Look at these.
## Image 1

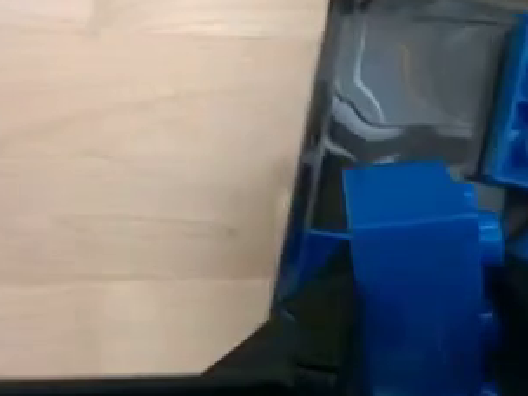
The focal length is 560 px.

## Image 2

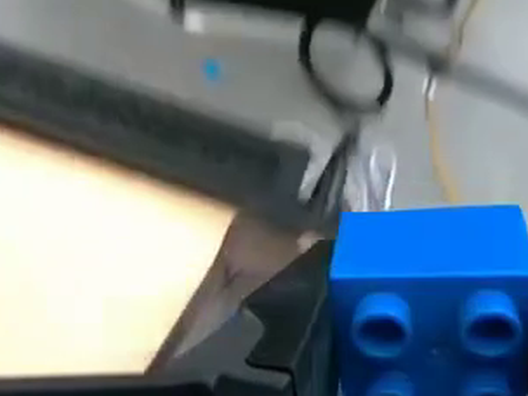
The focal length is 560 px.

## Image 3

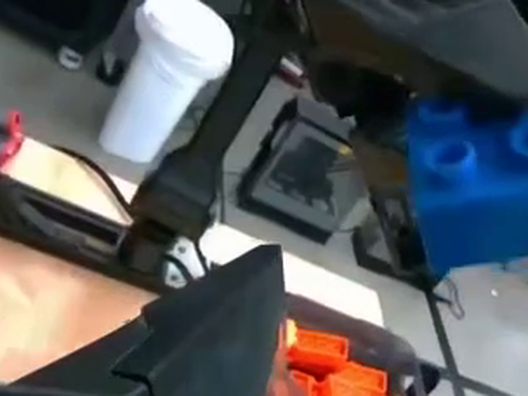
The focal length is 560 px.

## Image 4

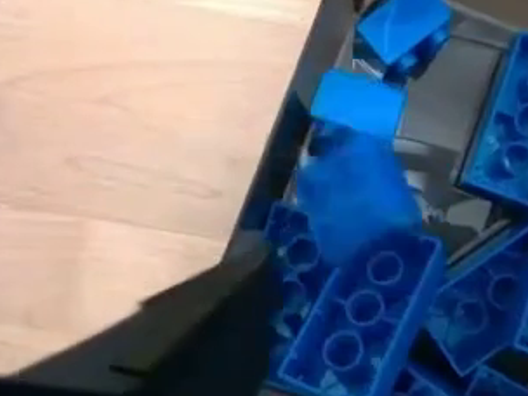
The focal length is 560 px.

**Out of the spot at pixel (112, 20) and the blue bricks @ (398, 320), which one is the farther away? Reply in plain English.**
The spot at pixel (112, 20) is further away.

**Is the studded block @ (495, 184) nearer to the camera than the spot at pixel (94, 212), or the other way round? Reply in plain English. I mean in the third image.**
Going with the studded block @ (495, 184).

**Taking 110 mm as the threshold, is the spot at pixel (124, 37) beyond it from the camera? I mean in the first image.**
Yes.

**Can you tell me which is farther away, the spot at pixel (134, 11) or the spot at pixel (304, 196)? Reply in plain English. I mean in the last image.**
The spot at pixel (134, 11) is the farther one.

